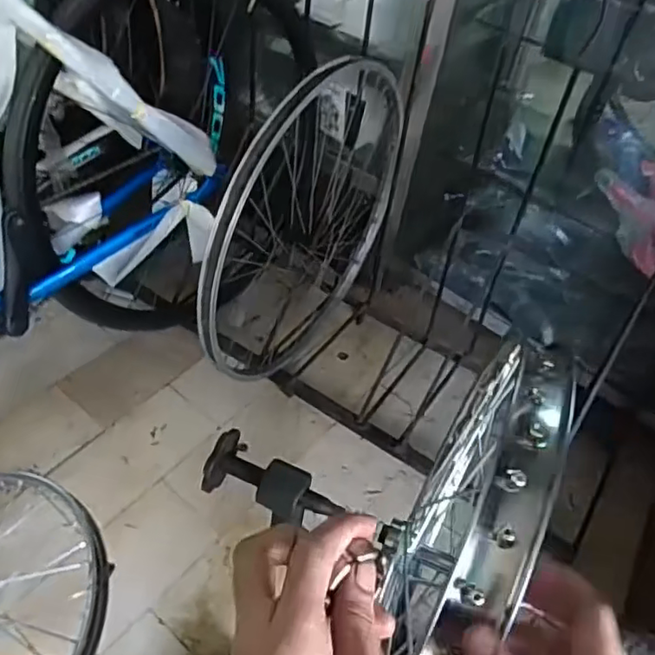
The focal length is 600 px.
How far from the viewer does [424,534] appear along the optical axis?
503mm

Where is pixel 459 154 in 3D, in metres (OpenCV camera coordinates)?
(0.271, -0.357, 1.257)

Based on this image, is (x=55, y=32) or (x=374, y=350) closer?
(x=55, y=32)

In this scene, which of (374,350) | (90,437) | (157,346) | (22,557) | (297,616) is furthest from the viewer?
(374,350)

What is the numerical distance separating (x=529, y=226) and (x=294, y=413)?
639 mm

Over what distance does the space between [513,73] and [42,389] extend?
118.4 centimetres

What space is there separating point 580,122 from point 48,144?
1.263m

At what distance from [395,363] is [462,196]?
0.441 metres

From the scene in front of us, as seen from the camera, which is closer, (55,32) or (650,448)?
(55,32)

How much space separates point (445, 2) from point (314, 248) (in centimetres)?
45.6

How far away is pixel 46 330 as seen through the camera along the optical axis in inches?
42.79

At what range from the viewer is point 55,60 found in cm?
78.0

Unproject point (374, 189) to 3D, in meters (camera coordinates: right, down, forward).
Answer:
(0.095, -0.282, 1.231)

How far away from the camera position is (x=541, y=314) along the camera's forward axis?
1.209 meters

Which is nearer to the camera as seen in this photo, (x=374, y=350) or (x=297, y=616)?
(x=297, y=616)

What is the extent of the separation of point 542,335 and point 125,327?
0.815 metres

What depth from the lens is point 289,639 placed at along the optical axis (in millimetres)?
245

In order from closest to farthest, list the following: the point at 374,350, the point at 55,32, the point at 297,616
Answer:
1. the point at 297,616
2. the point at 55,32
3. the point at 374,350

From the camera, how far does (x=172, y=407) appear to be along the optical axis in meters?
1.124

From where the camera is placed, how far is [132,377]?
3.711 ft

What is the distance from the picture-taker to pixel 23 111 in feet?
2.561

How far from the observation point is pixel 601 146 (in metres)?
1.269

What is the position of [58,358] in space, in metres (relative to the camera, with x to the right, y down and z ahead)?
(-0.504, 0.058, 1.094)
